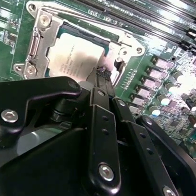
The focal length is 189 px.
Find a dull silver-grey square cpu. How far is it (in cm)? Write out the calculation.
Pixel: (74, 57)
Edge pixels: (49, 51), (96, 67)
Size in pixels = sqrt((96 - 49)**2 + (67 - 51)**2) = 50 px
True size ~ 4.1 cm
Depth = focal length * true size / size in pixels = 189 * 4.1 / 50 = 15.5 cm
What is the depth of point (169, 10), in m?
0.142
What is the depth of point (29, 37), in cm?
15.9
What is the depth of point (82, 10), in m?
0.145
